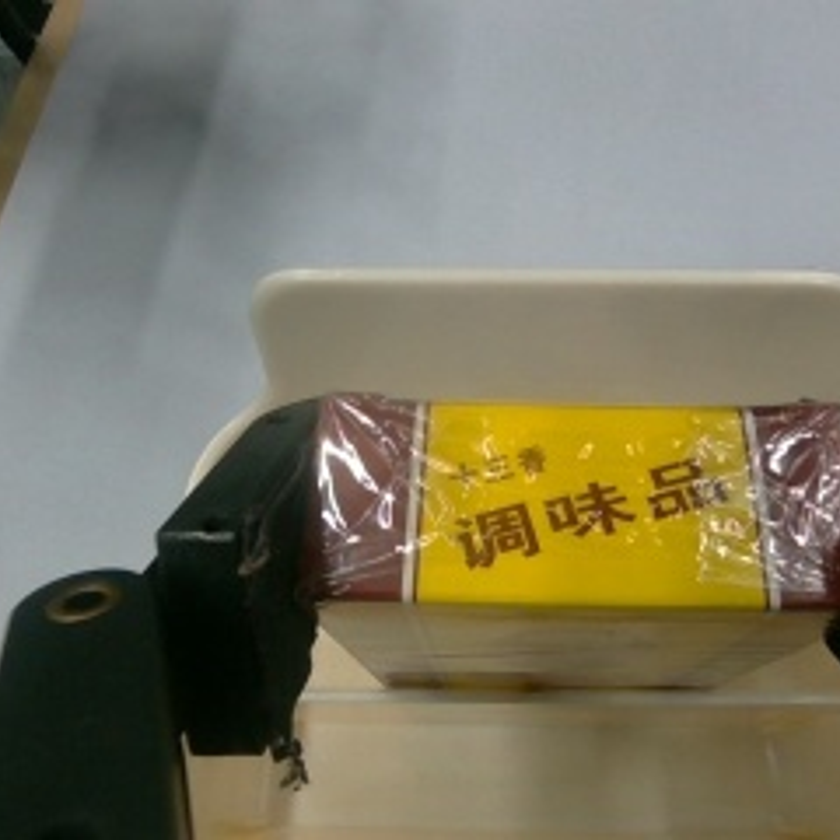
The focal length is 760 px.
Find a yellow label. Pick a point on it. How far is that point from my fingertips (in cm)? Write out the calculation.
Where the fingertips would meet: at (548, 477), depth ~ 11.2 cm
Yellow label: at (586, 502), depth ~ 6.6 cm
Forward = object depth - fingertip depth = 6.6 - 11.2 = -4.6 cm
Right of the fingertips ~ 0.0 cm
Down from the fingertips ~ -0.1 cm
Distance = sqrt(forward**2 + right**2 + down**2) = sqrt((-4.6)**2 + 0.0**2 + (-0.1)**2) = 4.6 cm
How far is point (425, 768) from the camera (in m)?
0.182
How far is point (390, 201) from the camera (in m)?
0.266
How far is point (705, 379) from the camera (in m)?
0.147
